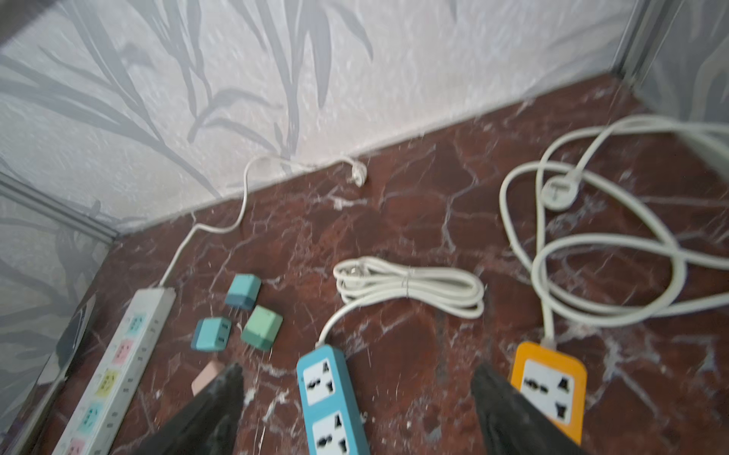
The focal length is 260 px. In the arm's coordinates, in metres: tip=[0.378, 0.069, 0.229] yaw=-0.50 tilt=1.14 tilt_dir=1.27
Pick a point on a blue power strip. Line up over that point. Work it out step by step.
Blue power strip: at (335, 430)
Spot straight below the gripper: (440, 414)
Error right in the picture ≈ -0.100 m
Error up in the picture ≈ -0.013 m
Picture right, in the arm's axes = (cos(yaw), sin(yaw)) = (cos(-0.50), sin(-0.50)) = (0.878, -0.479)
Picture up, in the arm's axes = (-sin(yaw), cos(yaw)) = (0.479, 0.878)
Move = error right * picture right + error up * picture up = -0.100 * (0.878, -0.479) + (-0.013) * (0.479, 0.878) = (-0.094, 0.036) m
New position = tip + move = (0.378, 0.069) + (-0.094, 0.036) = (0.284, 0.105) m
Length of the move = sqrt((-0.094)^2 + 0.036^2) = 0.101 m
Lined up to begin with (within 0.02 m)? 0.101 >= 0.02, so no
